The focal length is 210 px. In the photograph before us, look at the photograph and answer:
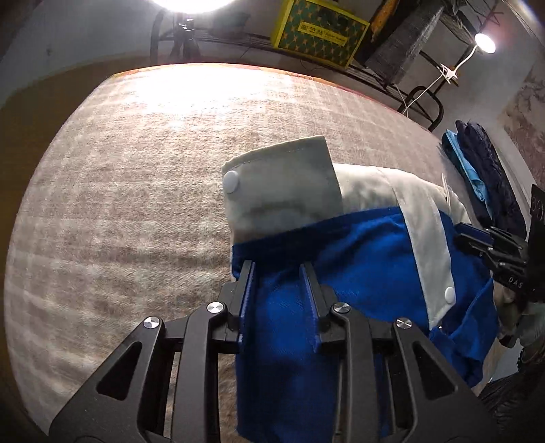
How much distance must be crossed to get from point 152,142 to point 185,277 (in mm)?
142

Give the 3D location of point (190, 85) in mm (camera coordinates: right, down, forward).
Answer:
(-122, -192, 247)

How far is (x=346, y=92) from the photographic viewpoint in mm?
362

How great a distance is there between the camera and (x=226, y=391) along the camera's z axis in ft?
0.318

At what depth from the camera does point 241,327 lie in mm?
74

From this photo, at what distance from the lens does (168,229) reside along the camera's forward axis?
142 mm

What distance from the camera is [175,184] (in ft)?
0.534

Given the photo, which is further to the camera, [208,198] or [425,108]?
[425,108]

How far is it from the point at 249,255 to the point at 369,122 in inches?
12.67

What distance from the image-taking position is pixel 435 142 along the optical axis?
42.4 cm

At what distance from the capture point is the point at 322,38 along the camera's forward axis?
598mm

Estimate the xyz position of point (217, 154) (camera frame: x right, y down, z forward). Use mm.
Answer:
(-55, -60, 191)

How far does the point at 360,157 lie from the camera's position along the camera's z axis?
247mm

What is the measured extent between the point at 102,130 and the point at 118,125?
0.073 feet

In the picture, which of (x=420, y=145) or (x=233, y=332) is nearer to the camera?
(x=233, y=332)

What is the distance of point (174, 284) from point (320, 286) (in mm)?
93

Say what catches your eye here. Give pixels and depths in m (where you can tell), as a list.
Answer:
- small lamp [485, 42]
- white cuff [282, 191]: 0.122 m

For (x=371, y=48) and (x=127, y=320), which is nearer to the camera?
(x=127, y=320)
